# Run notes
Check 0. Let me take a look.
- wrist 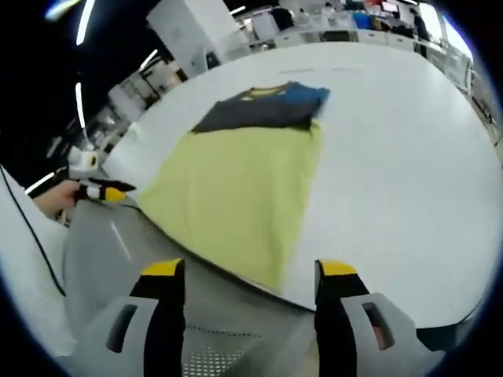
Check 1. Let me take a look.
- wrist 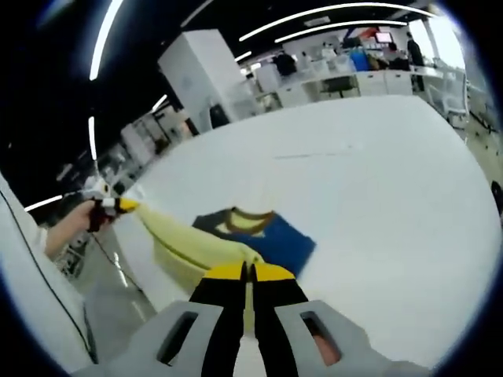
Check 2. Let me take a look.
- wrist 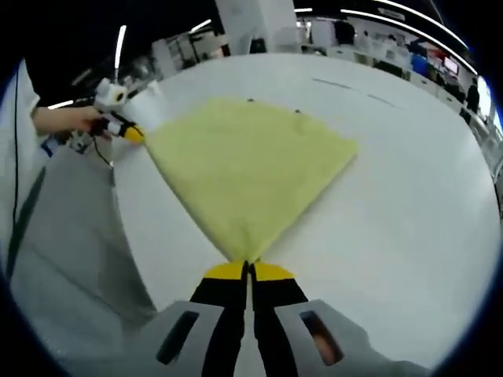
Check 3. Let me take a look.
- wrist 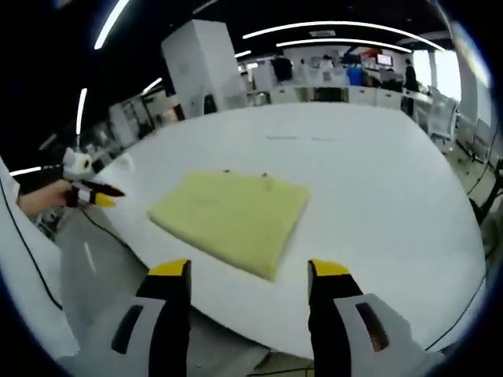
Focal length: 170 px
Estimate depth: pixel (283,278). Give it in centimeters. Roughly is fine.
~21 cm.

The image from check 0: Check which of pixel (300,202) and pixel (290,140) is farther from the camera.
Pixel (290,140).

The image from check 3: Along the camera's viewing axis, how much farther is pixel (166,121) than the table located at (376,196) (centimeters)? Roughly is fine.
~595 cm.

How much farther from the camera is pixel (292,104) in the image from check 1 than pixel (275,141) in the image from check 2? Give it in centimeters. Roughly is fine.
192 cm.

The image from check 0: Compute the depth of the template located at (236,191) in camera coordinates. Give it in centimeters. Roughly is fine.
~23 cm.

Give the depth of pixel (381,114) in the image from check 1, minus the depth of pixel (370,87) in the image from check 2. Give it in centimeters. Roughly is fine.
14 cm.

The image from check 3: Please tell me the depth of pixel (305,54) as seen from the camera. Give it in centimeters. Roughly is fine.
~509 cm.

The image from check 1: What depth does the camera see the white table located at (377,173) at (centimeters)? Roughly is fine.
~30 cm.

